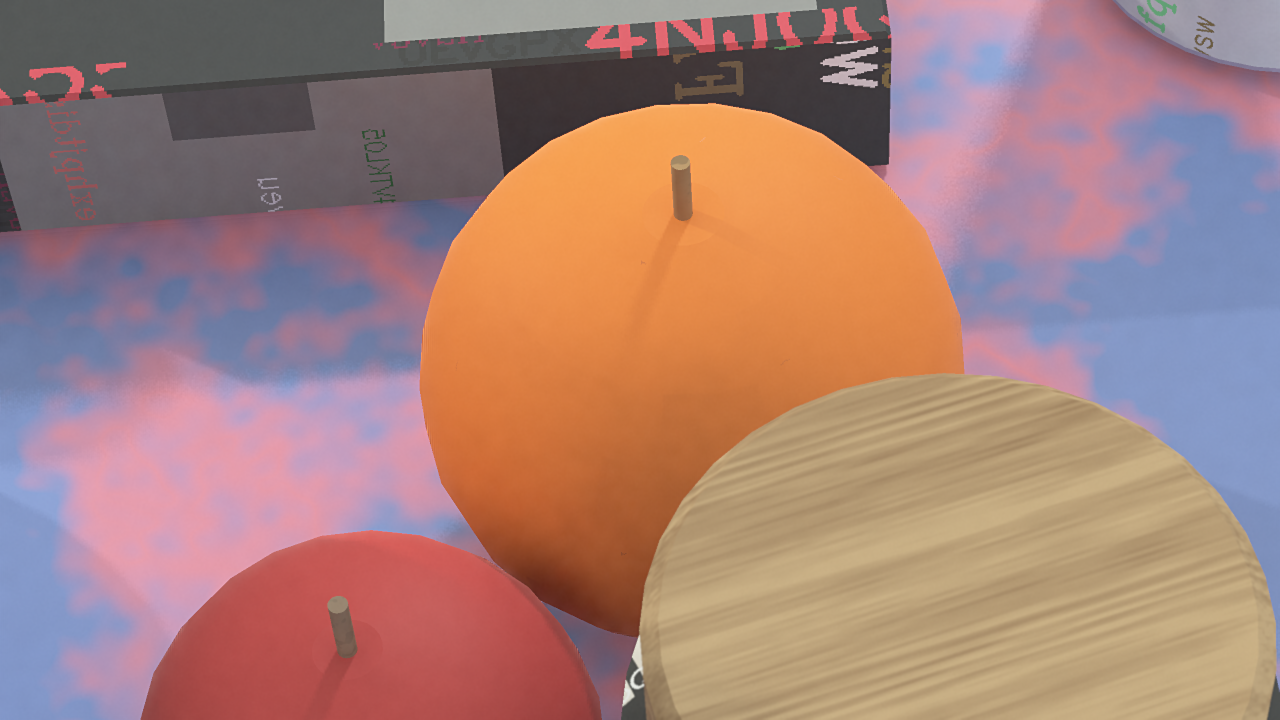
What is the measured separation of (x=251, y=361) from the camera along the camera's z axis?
1.677 feet

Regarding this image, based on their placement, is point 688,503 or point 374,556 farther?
point 374,556

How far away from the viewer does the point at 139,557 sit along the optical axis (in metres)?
0.49

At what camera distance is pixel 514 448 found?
1.429 feet

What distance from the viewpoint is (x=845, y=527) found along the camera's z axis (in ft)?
1.14

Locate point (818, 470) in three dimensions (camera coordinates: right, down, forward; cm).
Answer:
(1.9, 1.2, 35.2)

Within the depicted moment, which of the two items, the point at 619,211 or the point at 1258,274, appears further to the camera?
the point at 1258,274

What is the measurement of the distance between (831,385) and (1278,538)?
0.09 metres

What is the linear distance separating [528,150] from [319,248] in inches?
1.43

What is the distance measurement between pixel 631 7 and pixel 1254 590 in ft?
0.65

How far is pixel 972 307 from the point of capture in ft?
1.68

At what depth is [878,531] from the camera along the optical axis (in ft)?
1.14

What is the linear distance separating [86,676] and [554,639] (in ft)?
0.28

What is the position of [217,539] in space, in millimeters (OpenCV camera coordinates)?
(-62, 26, 491)

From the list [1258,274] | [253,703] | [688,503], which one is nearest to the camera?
[688,503]

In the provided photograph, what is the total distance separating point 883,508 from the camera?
1.143ft

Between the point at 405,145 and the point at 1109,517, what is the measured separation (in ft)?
0.65

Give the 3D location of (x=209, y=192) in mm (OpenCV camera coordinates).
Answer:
(-67, -26, 523)

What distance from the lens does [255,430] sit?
1.651ft

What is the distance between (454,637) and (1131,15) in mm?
185

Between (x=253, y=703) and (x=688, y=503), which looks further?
(x=253, y=703)

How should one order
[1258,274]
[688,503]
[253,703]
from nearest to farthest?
[688,503] → [253,703] → [1258,274]

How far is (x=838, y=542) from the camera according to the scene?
0.35 metres
